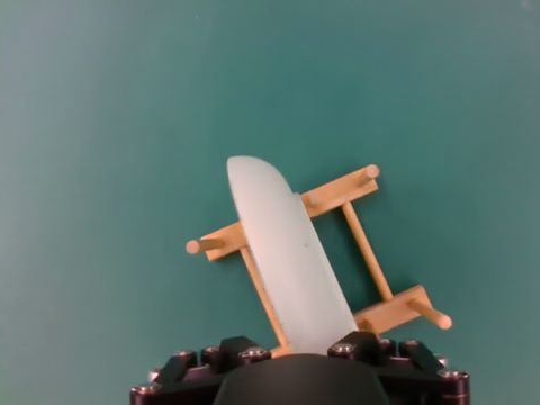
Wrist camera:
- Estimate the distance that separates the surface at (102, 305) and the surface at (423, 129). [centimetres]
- Estimated: 32.1 cm.
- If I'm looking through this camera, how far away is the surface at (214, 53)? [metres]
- Approximately 0.462 m.
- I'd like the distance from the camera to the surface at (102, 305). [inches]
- Its depth is about 18.0 in.
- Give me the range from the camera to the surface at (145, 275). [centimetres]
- That's 45.5 cm.
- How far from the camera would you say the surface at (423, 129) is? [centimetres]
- Looks like 44.1 cm.
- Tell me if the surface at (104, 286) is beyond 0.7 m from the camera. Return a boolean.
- False
